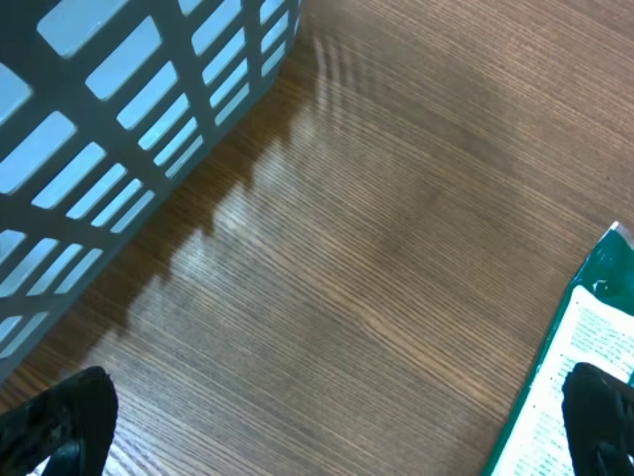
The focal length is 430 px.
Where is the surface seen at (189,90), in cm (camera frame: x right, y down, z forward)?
(-5.1, -6.0, 17.7)

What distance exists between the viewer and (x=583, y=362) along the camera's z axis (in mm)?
238

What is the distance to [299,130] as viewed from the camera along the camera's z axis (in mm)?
276

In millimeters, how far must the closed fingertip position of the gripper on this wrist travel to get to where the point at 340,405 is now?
163

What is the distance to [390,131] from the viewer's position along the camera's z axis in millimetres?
278

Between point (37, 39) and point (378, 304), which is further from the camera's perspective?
point (378, 304)

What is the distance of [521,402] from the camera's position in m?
0.242

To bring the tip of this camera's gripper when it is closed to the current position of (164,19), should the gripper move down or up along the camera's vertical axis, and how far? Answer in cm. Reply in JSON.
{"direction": "up", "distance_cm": 10.1}

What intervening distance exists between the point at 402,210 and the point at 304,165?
6.8cm

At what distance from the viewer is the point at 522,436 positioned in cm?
23.3

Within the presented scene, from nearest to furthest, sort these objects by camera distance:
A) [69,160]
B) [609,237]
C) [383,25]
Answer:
[69,160], [609,237], [383,25]

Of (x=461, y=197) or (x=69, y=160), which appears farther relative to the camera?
(x=461, y=197)

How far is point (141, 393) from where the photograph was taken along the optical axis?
0.244 m

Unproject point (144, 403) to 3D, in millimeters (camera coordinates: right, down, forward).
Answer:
(-96, 92, 243)

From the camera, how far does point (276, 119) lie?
0.277m

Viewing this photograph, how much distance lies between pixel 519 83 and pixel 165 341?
11.17 inches

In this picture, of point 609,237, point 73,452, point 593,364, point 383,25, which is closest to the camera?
point 73,452

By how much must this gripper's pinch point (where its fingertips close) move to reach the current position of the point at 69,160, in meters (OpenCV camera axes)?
(-0.084, -0.059, 0.047)

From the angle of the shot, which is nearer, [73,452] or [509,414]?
[73,452]

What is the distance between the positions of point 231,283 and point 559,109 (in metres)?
0.248

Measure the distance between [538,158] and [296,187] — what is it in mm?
162

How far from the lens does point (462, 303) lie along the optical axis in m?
0.258

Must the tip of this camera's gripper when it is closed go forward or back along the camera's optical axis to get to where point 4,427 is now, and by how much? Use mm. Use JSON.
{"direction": "back", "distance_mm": 25}

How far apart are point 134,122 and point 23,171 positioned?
0.042 m

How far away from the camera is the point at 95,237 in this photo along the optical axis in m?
0.198

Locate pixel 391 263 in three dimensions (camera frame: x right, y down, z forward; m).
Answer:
(0.046, 0.016, 0.261)

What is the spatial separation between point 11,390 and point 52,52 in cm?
21.3
